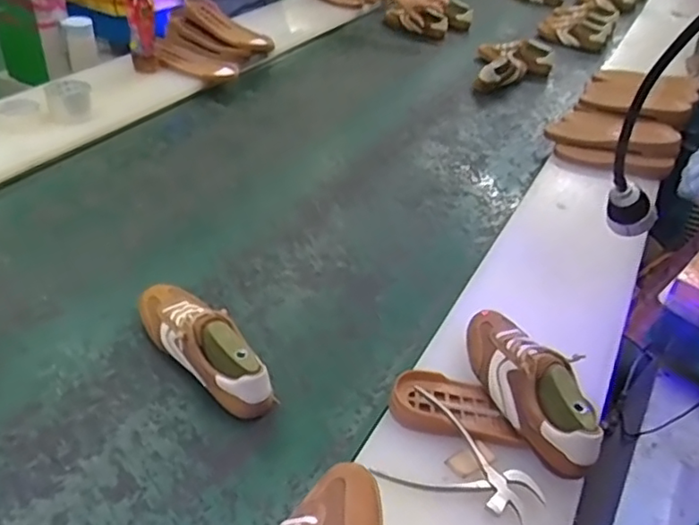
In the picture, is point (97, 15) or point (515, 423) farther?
point (97, 15)

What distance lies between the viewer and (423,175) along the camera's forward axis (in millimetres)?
1403

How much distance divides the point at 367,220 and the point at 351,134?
0.439 meters

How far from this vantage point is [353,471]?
0.483 metres

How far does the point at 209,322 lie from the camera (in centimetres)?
81.5

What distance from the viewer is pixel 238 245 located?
3.646 feet

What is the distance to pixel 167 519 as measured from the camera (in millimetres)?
692

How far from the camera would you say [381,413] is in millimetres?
793

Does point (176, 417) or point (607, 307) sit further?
point (607, 307)

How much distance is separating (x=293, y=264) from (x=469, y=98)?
1.195m

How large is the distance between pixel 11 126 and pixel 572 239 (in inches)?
46.72

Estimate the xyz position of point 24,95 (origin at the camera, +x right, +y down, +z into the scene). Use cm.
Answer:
(-70.4, -36.2, 131.2)

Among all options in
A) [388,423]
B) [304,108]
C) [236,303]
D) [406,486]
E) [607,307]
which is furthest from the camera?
[304,108]

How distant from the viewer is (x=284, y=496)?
720 millimetres

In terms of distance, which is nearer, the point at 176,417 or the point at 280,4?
the point at 176,417

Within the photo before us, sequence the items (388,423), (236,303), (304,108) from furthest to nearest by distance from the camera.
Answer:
(304,108) → (236,303) → (388,423)

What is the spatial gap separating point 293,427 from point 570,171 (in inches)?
35.63

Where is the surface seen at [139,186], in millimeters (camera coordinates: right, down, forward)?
(-413, -148, 1188)

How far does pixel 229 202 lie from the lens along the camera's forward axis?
1.191 m

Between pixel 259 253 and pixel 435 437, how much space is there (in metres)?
0.503

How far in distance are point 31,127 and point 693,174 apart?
1430 mm

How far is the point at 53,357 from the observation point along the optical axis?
2.871 feet

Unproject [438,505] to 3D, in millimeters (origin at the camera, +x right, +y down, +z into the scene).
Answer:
(97, 267, 666)
